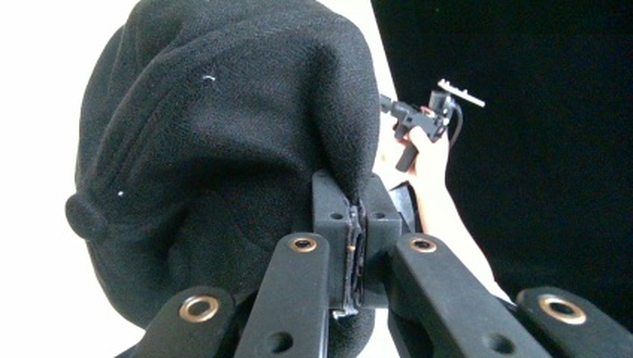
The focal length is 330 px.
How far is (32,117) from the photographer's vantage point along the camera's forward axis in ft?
0.994

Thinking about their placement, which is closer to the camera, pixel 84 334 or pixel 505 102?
pixel 84 334

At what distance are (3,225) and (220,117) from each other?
31.0cm

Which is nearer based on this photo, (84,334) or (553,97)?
(84,334)

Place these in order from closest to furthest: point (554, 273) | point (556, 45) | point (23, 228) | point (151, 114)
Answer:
point (151, 114)
point (23, 228)
point (556, 45)
point (554, 273)

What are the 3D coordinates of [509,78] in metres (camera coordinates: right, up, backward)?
(0.659, 0.345, -1.098)

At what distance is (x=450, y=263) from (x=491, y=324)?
1.7 centimetres

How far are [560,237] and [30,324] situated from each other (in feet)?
4.554

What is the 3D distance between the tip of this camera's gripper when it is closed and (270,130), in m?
0.023

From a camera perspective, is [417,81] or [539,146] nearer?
[539,146]

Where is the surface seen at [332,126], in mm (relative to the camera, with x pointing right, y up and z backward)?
(5, 16, -98)

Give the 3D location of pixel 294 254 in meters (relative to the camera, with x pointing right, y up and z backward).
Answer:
(-0.005, -0.016, -0.070)

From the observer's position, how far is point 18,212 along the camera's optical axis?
0.289m

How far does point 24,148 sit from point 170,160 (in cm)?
29.7

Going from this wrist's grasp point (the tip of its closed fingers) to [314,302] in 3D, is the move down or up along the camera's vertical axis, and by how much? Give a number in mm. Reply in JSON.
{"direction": "down", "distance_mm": 26}

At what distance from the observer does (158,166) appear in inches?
4.07

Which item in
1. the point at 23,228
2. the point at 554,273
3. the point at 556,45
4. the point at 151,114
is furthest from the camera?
the point at 554,273

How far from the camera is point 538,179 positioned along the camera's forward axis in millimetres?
1121

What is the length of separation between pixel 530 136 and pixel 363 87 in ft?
4.064

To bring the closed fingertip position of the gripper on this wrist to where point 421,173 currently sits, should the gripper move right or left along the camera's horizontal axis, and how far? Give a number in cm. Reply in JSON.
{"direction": "right", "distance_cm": 17.6}

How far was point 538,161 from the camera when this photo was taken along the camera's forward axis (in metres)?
1.105

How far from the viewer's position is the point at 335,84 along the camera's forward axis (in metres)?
0.096

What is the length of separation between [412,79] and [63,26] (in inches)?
48.94

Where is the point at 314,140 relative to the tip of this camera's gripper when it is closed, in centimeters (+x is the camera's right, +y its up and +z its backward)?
(-0.6, 0.9, -0.8)

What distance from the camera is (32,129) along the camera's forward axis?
0.302 metres

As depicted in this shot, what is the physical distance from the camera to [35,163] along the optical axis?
30.0 cm

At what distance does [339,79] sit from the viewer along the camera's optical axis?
3.78 inches
